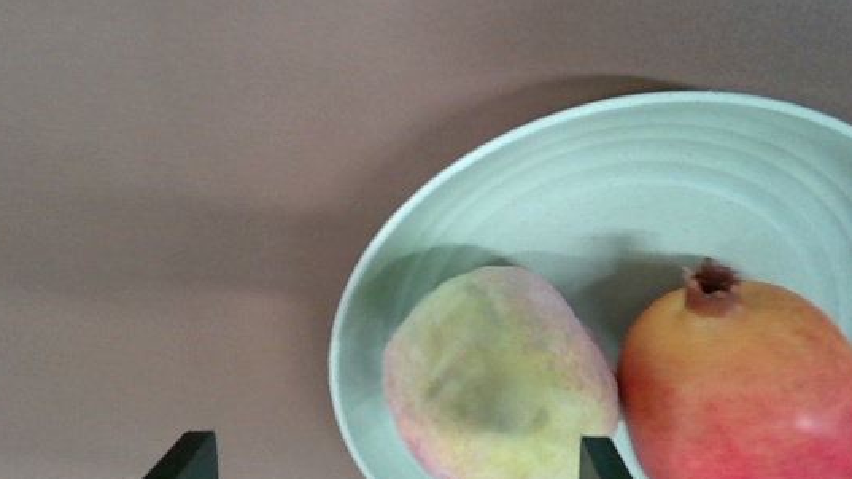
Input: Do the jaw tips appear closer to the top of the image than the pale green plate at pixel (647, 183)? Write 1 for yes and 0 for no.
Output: 0.
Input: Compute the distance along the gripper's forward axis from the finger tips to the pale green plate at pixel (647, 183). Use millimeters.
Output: The pale green plate at pixel (647, 183) is 54 mm ahead.
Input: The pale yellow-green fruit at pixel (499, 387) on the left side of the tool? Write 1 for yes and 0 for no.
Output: 0
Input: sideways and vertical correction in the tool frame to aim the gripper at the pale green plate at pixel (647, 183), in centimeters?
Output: To line the gripper up with the pale green plate at pixel (647, 183) in its own frame, it should move 8.1 cm to the right and 6.8 cm up.
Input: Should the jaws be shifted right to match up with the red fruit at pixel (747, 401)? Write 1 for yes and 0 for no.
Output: 1
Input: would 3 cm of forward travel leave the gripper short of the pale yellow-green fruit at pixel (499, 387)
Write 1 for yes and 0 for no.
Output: 0
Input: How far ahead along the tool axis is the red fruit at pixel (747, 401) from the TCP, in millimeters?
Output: Around 12 mm to go.
